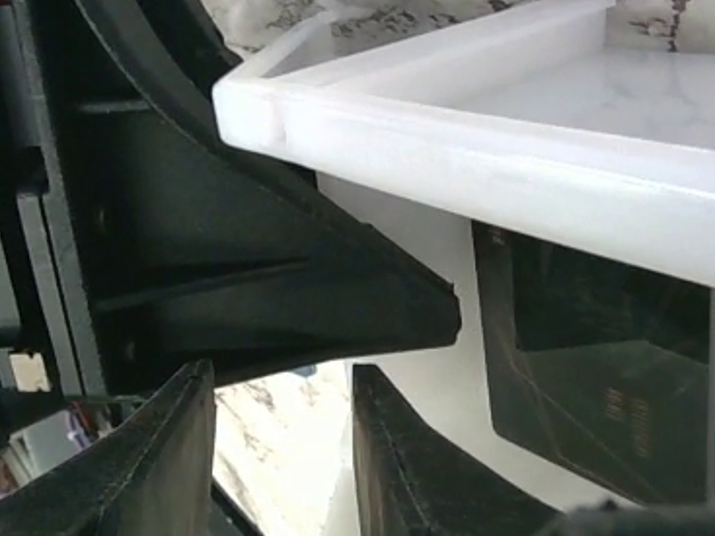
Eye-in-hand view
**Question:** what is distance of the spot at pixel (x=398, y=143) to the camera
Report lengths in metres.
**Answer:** Roughly 0.095 m.

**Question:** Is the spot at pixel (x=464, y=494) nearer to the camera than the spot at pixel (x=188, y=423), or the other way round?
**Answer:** The spot at pixel (x=464, y=494) is closest.

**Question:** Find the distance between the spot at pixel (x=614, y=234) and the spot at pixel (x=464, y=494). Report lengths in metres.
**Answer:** That's roughly 0.031 m.

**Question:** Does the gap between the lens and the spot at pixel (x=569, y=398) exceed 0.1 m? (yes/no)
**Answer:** yes

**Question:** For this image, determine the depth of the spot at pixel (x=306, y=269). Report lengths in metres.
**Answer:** 0.159 m from the camera.

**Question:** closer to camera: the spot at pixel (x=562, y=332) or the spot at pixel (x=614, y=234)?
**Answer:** The spot at pixel (x=614, y=234) is nearer the lens.

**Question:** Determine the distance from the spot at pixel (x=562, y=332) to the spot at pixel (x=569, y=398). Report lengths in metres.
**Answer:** Around 0.017 m.

